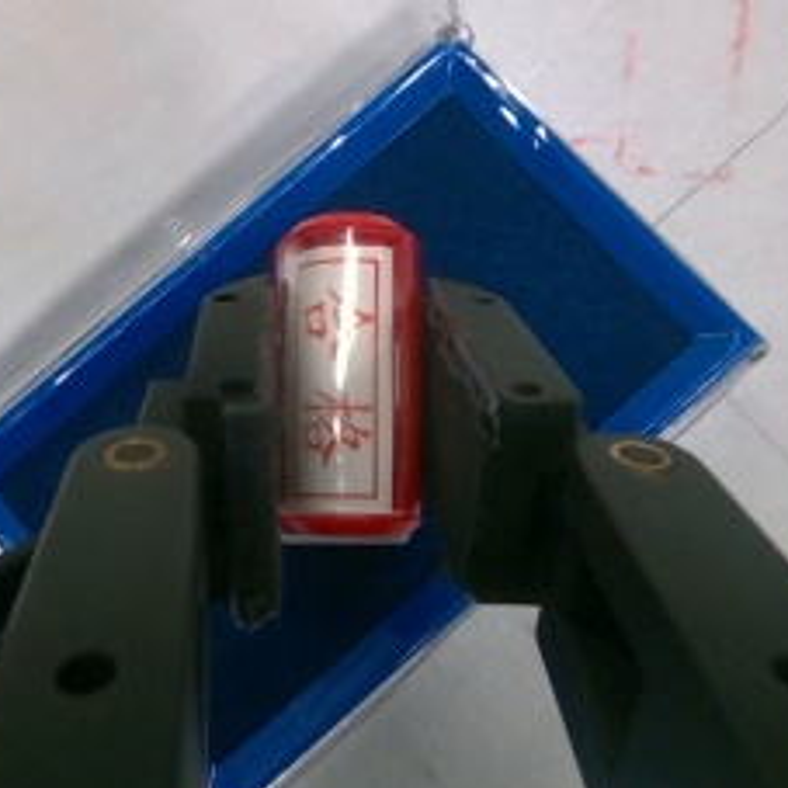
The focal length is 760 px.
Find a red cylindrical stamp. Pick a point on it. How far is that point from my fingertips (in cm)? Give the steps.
Where the fingertips would meet: pixel (328, 384), depth: about 10.8 cm
Red cylindrical stamp: pixel (348, 289), depth: about 10.6 cm
Forward = object depth - fingertip depth = 10.6 - 10.8 = -0.2 cm
Right of the fingertips: about 0.3 cm
Down from the fingertips: about -1.3 cm
Total distance = sqrt(forward^2 + right^2 + down^2) = sqrt((-0.2)^2 + 0.3^2 + (-1.3)^2) = 1.3 cm
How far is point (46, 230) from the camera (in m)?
0.162
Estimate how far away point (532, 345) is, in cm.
9.4
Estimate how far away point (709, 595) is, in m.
0.061
